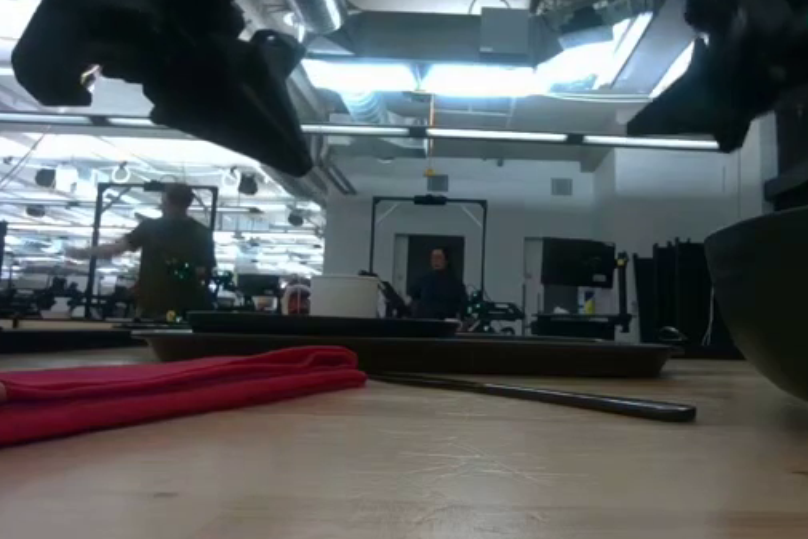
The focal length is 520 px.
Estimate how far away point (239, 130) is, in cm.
28.9
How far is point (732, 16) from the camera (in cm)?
38.4
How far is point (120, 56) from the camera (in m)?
0.23
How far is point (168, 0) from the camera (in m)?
0.26
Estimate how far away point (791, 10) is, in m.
0.30
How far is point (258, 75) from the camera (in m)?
0.30
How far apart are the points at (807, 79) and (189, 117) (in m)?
0.41
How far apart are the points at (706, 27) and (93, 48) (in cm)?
41.6
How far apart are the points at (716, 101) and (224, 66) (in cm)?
31.9
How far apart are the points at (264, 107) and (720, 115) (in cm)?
31.0
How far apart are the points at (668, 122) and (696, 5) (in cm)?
10.2
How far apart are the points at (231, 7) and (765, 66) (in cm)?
32.0
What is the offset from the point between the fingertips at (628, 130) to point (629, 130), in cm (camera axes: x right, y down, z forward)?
0.0, 0.1, -0.5
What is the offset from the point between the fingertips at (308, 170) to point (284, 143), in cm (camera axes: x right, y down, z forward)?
-1.0, -1.3, -1.2
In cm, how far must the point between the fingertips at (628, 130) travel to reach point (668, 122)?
3.2
